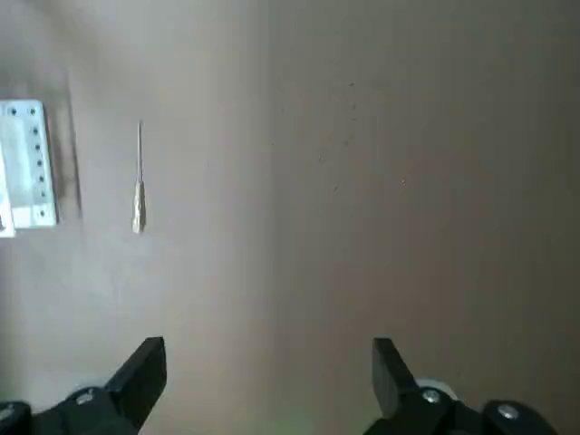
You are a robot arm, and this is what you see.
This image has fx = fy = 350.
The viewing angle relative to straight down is 9 degrees.
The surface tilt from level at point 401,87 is 0 degrees.
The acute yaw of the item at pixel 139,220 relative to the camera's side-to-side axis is 86 degrees.
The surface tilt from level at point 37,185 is 4 degrees.
